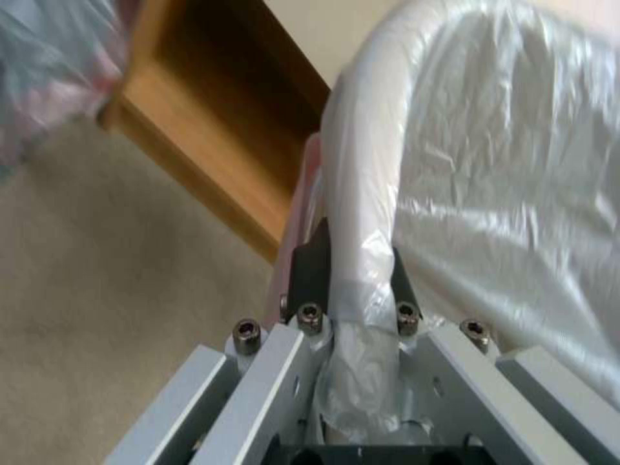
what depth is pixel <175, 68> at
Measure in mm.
Around 457 mm.
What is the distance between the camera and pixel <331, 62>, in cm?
Around 32.4 cm.
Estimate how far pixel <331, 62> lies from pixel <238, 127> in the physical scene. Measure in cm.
Around 23.6 cm.
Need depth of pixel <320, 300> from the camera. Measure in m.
Around 0.104 m.
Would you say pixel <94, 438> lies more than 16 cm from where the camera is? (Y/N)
Y.
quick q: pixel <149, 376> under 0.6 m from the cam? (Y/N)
Y.
